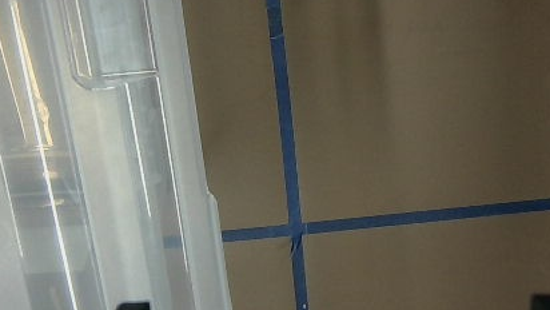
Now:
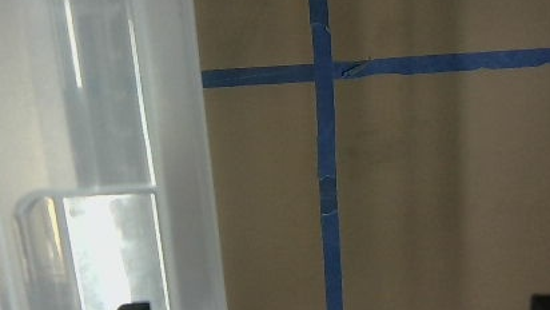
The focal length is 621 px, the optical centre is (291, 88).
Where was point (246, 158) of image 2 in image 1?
out of view
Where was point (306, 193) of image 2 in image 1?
[257, 20]
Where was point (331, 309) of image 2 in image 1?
[283, 118]
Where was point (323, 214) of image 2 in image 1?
[272, 37]
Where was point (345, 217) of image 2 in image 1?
[289, 39]
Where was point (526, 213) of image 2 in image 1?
[431, 30]
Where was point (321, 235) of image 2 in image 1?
[271, 56]
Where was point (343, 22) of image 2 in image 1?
out of view
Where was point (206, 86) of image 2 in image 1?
out of view
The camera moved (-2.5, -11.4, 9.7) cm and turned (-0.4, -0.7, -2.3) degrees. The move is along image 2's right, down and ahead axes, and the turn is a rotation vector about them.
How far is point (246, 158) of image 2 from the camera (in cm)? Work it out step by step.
Match in image 1: out of view, so can't triangulate
Estimated depth ≈ 35.1 cm
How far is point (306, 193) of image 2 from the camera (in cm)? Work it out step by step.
Match in image 1: (257, 20)
Lens distortion: small
With the camera's turn undone = (257, 20) rotated by (0.4, 0.7, 2.3) degrees = (267, 14)
Shift in y = 14 - 193 = -179 px
Pixels from centre = 14 - 88 = -74 px
Depth = (focal length * move down - pixels from centre * move ahead) / shift = (621 * (-11.4) - (-74) * 9.7) / (-179) = (-7079.4 - (-717.8)) / (-179) = -6361.6 / (-179) = 35.5 cm
